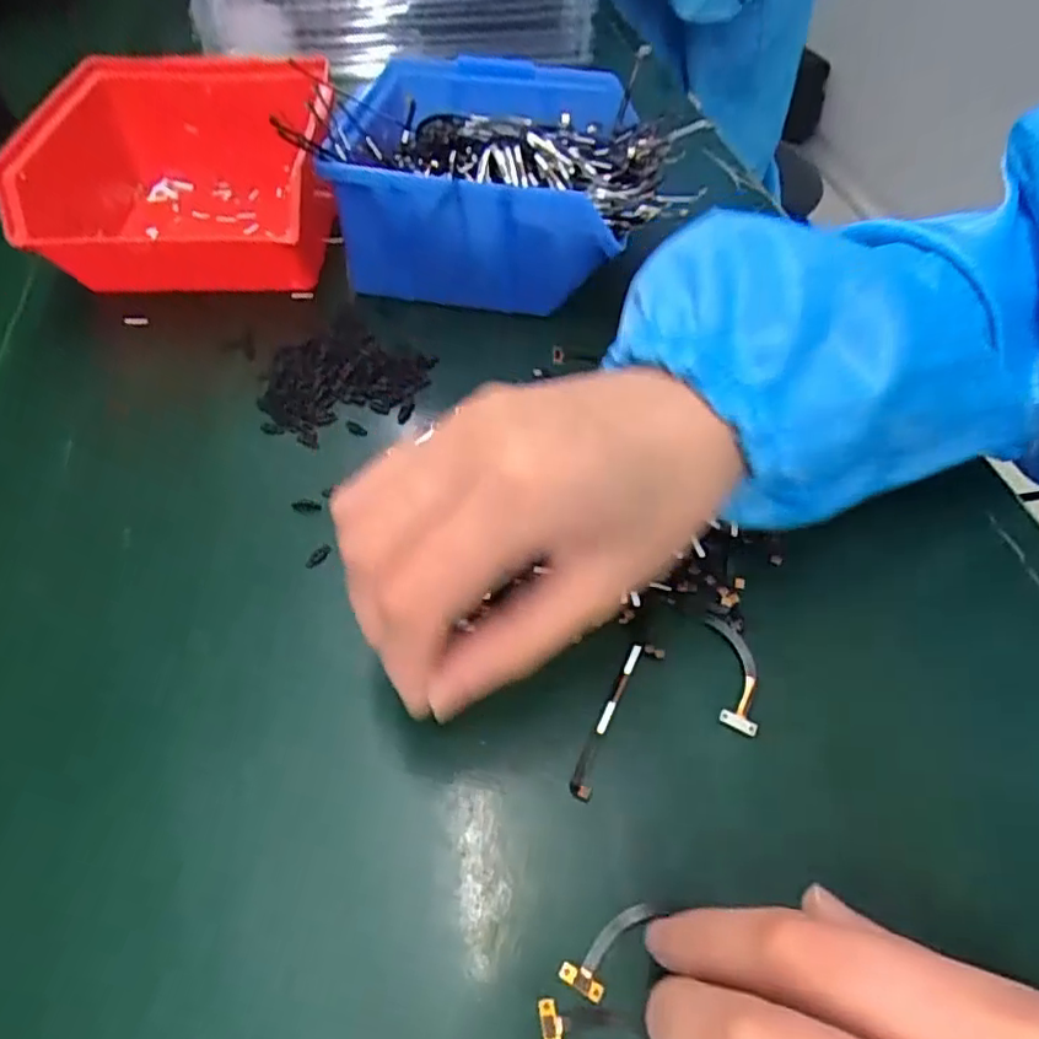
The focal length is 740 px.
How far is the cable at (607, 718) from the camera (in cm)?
22.1
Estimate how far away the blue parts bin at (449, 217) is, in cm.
36.1
